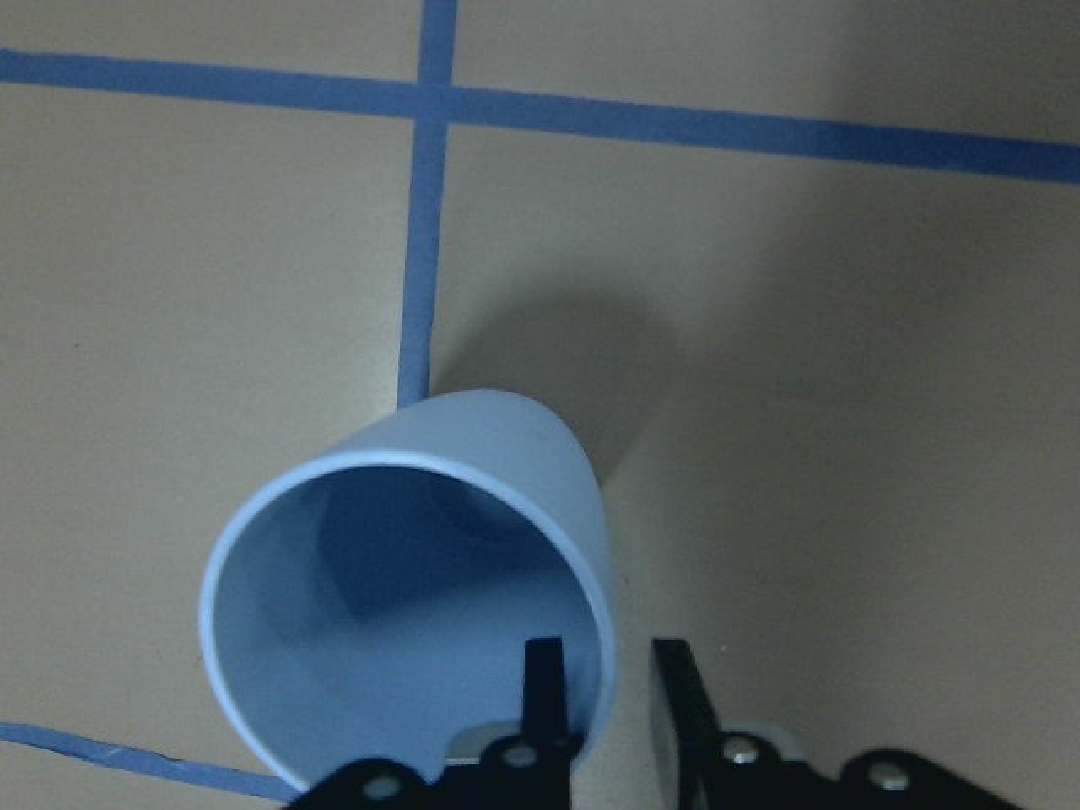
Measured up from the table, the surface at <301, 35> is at 0.000 m.
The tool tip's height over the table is 0.088 m.
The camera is 0.231 m above the table.
